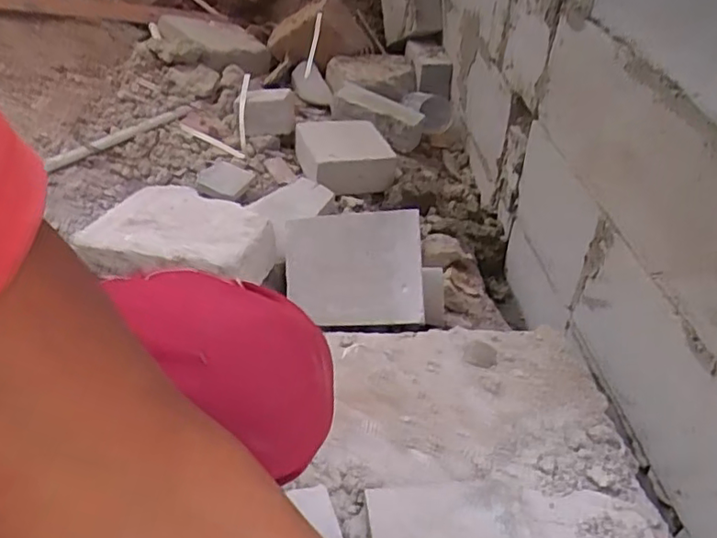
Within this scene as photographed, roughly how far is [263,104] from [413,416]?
0.697 metres

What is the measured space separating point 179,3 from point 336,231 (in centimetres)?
82.4

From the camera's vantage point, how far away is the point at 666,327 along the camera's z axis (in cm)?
71.0

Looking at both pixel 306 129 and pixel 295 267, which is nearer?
pixel 295 267

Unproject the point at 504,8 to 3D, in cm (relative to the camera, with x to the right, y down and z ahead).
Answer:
(24.3, -43.3, 102.5)

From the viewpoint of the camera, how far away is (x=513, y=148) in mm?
1051

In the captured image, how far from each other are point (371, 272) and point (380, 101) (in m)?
0.491

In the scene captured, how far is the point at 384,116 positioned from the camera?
3.922 feet

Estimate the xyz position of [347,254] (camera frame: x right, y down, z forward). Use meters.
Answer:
(-0.015, -0.019, 0.836)

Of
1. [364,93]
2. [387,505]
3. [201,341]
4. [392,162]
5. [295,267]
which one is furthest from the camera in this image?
[364,93]

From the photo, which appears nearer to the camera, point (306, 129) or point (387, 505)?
point (387, 505)

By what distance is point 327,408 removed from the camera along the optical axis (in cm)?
38.0

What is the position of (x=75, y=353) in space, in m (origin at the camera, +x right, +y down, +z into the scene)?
(-0.088, 0.027, 0.193)

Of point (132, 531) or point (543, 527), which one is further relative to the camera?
point (543, 527)

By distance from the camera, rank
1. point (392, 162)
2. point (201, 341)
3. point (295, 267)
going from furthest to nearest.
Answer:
point (392, 162)
point (295, 267)
point (201, 341)

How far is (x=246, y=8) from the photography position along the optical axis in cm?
130.2

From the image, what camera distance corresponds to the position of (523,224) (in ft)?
3.606

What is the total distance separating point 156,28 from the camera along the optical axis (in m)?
1.272

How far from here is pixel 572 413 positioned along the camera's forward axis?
73.7 centimetres

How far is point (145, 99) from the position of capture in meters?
1.169

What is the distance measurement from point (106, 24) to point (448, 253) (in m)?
0.888

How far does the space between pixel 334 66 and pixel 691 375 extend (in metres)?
0.929

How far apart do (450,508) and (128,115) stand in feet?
3.024
